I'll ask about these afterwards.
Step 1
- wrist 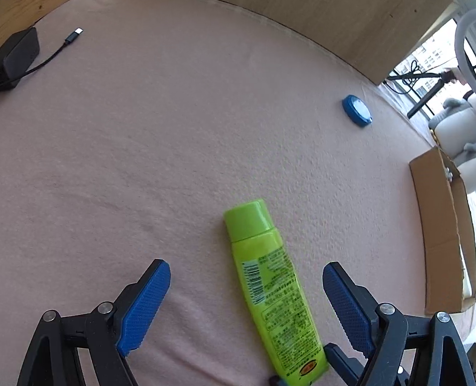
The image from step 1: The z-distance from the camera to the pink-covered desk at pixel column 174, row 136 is fifteen centimetres.
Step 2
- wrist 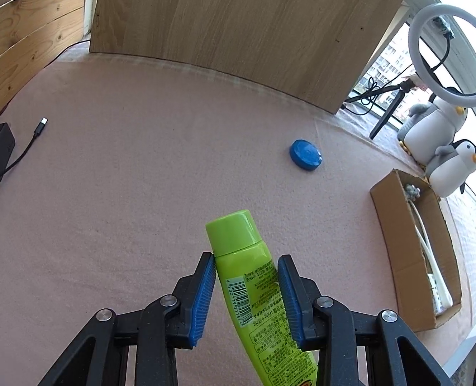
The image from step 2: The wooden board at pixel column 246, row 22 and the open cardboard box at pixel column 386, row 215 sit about forty centimetres from each other.
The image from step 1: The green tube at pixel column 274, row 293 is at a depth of twelve centimetres.
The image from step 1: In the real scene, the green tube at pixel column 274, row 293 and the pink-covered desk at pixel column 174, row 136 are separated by thirteen centimetres, point to point.
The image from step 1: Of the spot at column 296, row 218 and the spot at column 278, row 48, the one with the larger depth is the spot at column 278, row 48.
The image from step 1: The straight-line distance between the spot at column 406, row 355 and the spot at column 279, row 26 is fifty-four centimetres.
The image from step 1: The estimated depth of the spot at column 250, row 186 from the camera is sixteen centimetres.
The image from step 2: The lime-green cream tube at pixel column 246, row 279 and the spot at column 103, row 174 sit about eighteen centimetres from each other.
